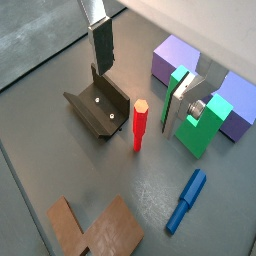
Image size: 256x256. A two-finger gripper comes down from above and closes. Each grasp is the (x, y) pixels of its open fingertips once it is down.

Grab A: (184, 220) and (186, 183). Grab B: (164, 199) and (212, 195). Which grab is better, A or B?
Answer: B

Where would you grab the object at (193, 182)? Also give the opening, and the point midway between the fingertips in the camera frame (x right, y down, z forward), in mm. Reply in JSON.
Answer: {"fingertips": [[174, 189], [196, 213]], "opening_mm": 44, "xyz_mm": [105, 97, 270]}

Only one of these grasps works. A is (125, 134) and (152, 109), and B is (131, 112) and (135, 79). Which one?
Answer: A

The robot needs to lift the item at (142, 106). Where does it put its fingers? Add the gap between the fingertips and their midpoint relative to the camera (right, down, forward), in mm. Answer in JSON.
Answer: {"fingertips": [[126, 119], [152, 123]], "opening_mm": 44, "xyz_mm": [25, -8, 264]}

